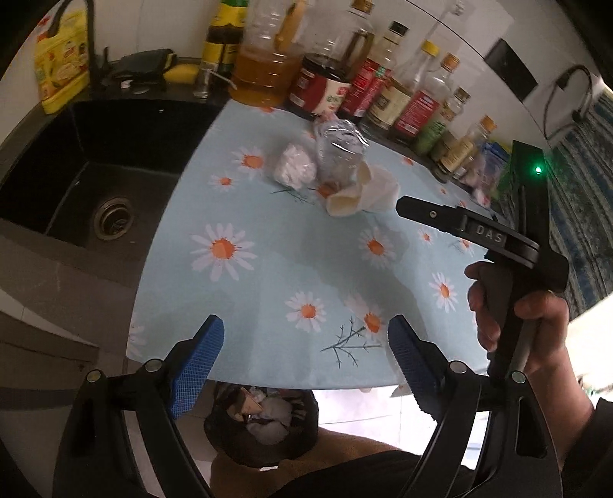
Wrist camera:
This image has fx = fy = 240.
I need the actual distance from the surface at (220, 276) to the black-lined trash bin at (263, 425), not the on-screen one. Reply in plain English. In the real scene, the surface at (220, 276) and the black-lined trash bin at (263, 425) are separated by 48.9 cm, point to point.
what depth is the surface at (197, 240) at
Reply in plain English. The camera is separated from the surface at (197, 240) by 21.9 cm.
What's the depth of the black-lined trash bin at (263, 425) in this frame? Reply in plain English. From where the picture was taken, the black-lined trash bin at (263, 425) is about 47.8 cm away.
What's the as-the-crow-flies distance from the surface at (441, 274) to the surface at (143, 159)? Reply in plain English. A string stretched from the surface at (441, 274) to the surface at (143, 159) would measure 63.0 cm.
How far does the surface at (441, 274) lie from the point of view of this shot? Reply in plain English. The surface at (441, 274) sits 32.4 cm from the camera.
From where the camera stands, is the surface at (220, 276) or the surface at (409, 399) closer? Reply in plain English. Comparing how far the surface at (220, 276) and the surface at (409, 399) are from the camera, the nearer is the surface at (220, 276).
For the surface at (318, 259) and the surface at (143, 159), whose distance to the camera is larger? Reply in plain English. Of the surface at (318, 259) and the surface at (143, 159), the camera is farther from the surface at (143, 159).
